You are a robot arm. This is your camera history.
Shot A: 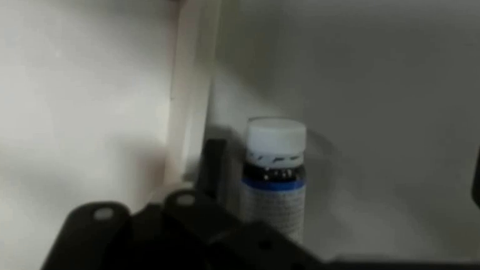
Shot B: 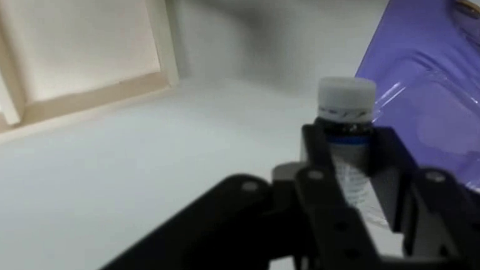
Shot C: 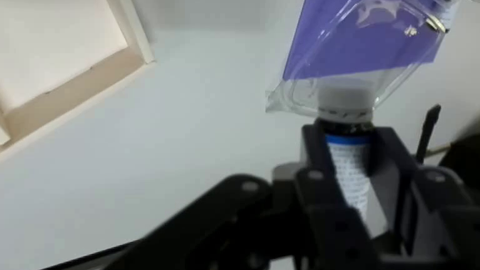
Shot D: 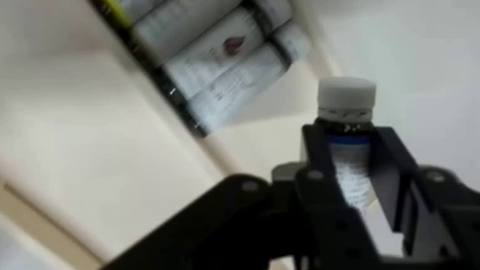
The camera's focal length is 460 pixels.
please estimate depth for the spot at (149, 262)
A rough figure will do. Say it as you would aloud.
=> Nine centimetres
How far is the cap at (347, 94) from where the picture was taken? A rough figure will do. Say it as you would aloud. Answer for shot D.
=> Seventeen centimetres
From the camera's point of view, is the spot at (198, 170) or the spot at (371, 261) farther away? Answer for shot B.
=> The spot at (198, 170)
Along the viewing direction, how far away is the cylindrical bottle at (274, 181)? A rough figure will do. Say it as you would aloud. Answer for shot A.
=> Seventeen centimetres
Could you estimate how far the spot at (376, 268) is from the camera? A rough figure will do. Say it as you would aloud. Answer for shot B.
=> Eight centimetres
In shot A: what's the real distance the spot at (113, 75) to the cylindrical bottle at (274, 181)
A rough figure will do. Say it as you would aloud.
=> Seven centimetres
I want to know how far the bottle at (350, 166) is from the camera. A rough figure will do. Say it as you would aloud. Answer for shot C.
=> Sixteen centimetres
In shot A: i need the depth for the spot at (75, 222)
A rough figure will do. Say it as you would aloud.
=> Eleven centimetres
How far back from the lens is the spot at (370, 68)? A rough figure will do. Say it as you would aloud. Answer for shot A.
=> Nineteen centimetres
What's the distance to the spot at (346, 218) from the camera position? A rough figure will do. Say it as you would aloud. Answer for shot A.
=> Twenty-one centimetres
